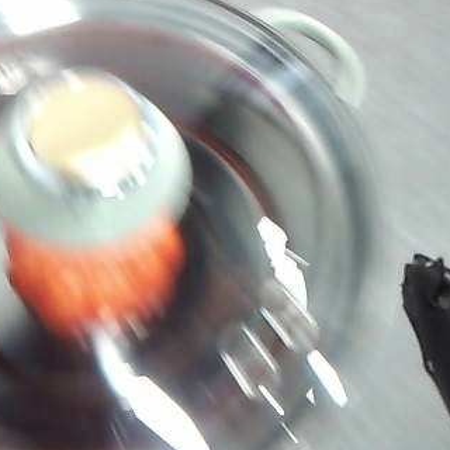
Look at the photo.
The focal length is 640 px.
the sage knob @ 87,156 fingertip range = 4 in.
